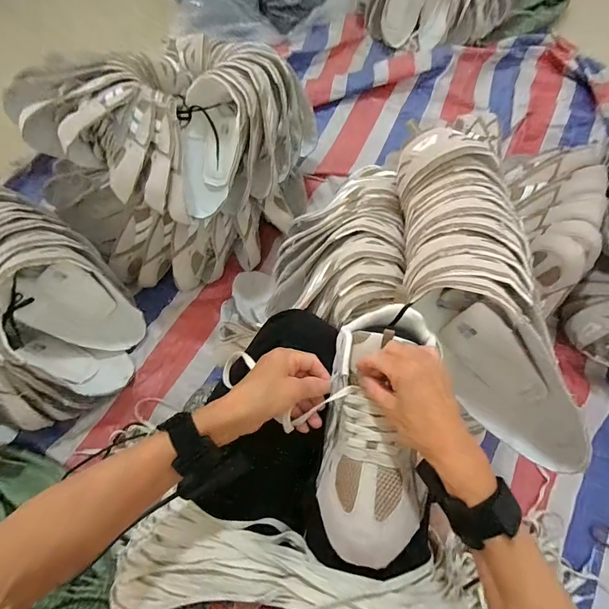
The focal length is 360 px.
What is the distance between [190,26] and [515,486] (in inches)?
51.72

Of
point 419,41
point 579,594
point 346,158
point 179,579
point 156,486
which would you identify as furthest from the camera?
point 419,41

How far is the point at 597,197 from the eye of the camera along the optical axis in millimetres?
632

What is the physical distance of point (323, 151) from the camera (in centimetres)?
91.6

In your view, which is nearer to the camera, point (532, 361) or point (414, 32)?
point (532, 361)

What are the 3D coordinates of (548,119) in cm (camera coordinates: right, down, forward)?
(66.5, -50.7, 93.4)

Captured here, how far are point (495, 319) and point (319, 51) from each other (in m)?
0.961

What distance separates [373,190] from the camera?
0.587 metres

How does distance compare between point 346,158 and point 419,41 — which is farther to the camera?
point 419,41

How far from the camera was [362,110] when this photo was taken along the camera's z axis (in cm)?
94.8

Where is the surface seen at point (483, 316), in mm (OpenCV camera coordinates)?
(224, 12, 449)

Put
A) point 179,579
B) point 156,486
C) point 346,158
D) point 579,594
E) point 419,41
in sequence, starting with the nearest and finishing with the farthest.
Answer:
point 156,486
point 179,579
point 579,594
point 346,158
point 419,41

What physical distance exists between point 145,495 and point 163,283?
540 millimetres

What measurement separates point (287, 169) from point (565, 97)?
2.765 feet

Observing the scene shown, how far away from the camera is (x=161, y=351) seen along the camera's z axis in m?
0.746

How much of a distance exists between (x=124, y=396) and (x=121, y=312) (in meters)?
0.161

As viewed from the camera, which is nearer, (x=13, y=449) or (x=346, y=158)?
(x=13, y=449)

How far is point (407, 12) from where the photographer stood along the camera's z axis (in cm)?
99.2

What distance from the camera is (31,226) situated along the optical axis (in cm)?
64.4

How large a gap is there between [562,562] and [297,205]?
32.17 inches

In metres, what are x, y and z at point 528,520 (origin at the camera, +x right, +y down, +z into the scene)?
(0.391, 0.371, 0.644)

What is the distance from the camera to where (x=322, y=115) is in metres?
0.942

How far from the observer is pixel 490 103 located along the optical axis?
95.3 cm
